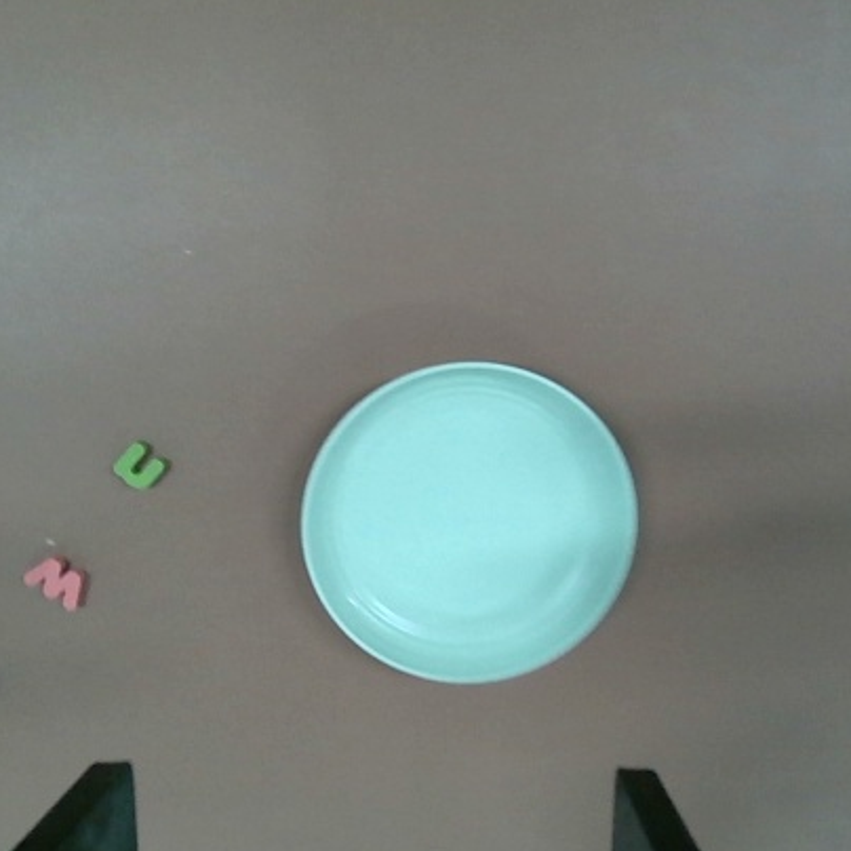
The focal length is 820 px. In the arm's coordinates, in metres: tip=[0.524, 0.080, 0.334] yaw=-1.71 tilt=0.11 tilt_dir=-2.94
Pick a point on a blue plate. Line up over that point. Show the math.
Blue plate: at (468, 498)
Going straight down, the gripper lands at: (390, 468)
Offset right in the image: about 0.047 m
Offset up in the image: about -0.020 m
Image right, in the arm's axes = (cos(yaw), sin(yaw)) = (cos(-1.71), sin(-1.71)) = (-0.139, -0.990)
Image up, in the arm's axes = (-sin(yaw), cos(yaw)) = (0.990, -0.139)
Move = offset right * image right + offset up * image up = 0.047 * (-0.139, -0.990) + (-0.020) * (0.990, -0.139) = (-0.026, -0.044) m
Target = tip + move = (0.524, 0.080) + (-0.026, -0.044) = (0.498, 0.036) m
Length of the move = sqrt((-0.026)^2 + (-0.044)^2) = 0.051 m
Lined up before the move (within 0.02 m)? 0.051 >= 0.02, so no
